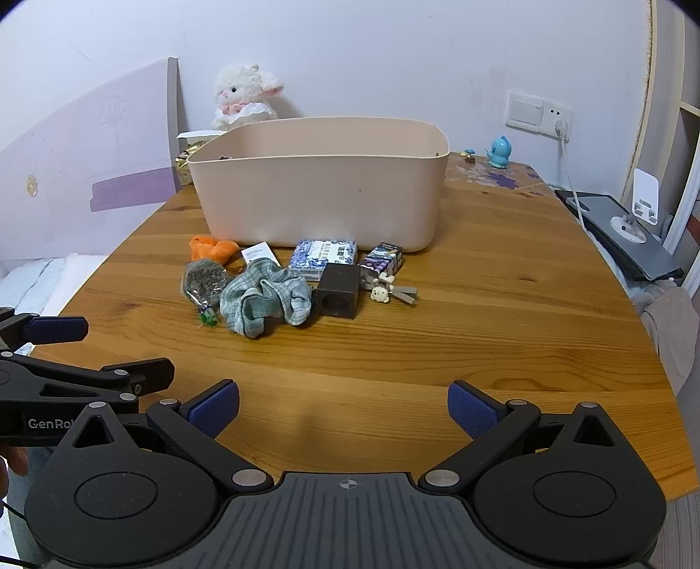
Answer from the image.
Along the viewing direction, how far away is the surface at x=320, y=548 in mm? Digits only.
Answer:
40
The surface at x=373, y=28 or the surface at x=398, y=379, farther from camera?
Answer:
surface at x=373, y=28
Based on this photo, what's the distance between the surface at x=355, y=111 and the surface at x=327, y=51 in mm? Digits only.
Answer:
161
Along the viewing direction, how far away is the surface at x=570, y=296 in mm? Digits only.
Answer:
311
Estimate how far from the lens the surface at x=339, y=58 is. (Unit: mm) Digits only.
Answer:
559
